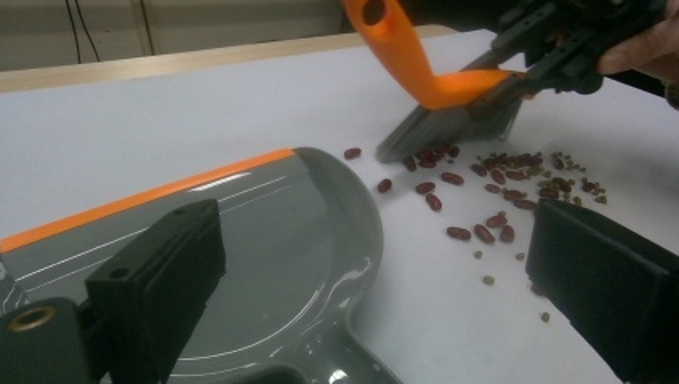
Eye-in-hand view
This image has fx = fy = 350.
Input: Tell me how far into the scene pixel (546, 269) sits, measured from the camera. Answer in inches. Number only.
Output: 3.4
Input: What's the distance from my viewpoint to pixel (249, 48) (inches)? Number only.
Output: 18.3
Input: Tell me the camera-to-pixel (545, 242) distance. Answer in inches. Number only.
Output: 3.4
